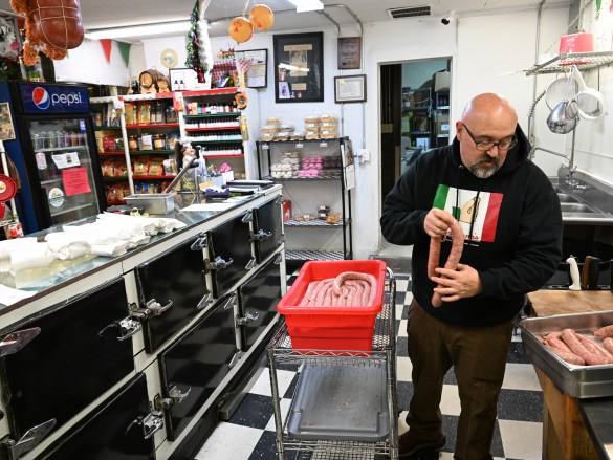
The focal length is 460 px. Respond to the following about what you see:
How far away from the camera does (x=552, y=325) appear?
5.96 feet

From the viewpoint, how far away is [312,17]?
4844 mm

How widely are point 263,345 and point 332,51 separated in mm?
3547

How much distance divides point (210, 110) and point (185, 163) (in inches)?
90.5

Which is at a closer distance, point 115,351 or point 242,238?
point 115,351

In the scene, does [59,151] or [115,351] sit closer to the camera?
[115,351]

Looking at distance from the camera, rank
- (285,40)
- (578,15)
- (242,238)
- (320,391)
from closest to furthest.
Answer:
(320,391)
(242,238)
(578,15)
(285,40)

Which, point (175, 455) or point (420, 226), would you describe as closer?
point (420, 226)

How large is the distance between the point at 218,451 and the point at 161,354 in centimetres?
75

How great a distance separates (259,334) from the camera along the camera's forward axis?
3330 millimetres

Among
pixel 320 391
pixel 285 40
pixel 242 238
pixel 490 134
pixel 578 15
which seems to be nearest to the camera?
pixel 490 134

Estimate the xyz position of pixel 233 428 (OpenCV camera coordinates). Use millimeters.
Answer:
(-428, 1154, 2709)

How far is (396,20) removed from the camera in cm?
512

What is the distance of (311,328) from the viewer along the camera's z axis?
1.72 metres

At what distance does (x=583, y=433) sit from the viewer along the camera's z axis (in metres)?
1.51

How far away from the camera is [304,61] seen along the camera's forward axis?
545 cm

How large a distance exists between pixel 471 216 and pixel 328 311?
28.3 inches

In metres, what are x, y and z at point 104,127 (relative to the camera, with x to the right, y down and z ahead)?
(-2.61, -1.33, 6.01)

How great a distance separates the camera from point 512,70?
494 cm

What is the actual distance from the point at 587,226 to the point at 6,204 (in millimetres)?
4585

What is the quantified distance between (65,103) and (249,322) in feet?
10.5

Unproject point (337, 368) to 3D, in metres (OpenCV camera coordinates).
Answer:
(0.16, 0.70, 2.35)

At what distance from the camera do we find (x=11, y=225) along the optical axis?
3.90m
